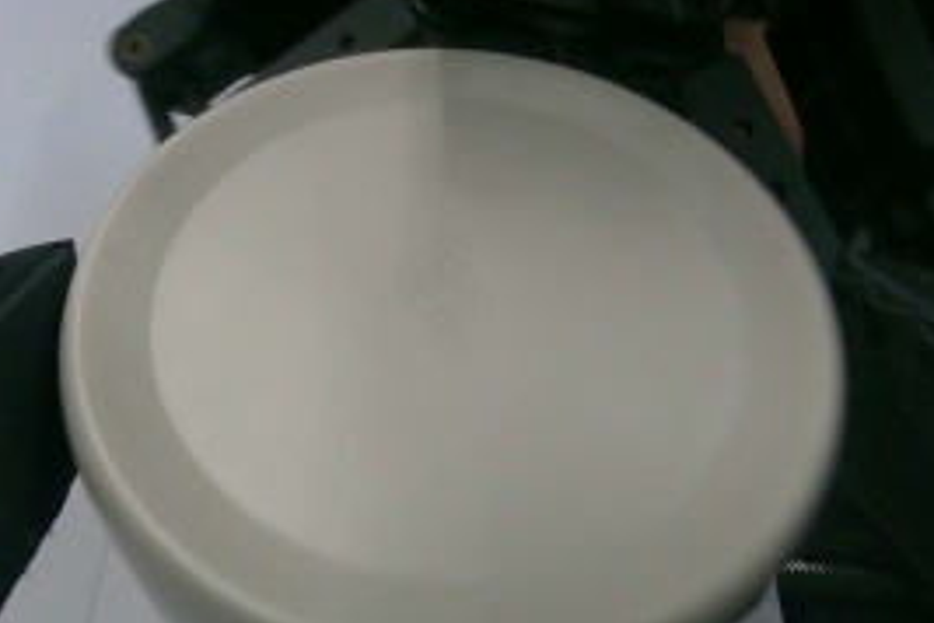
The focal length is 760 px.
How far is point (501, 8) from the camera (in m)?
0.097
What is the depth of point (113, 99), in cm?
32.8
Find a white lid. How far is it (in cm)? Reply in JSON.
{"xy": [449, 348], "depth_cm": 8.2}
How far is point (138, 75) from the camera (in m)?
0.126
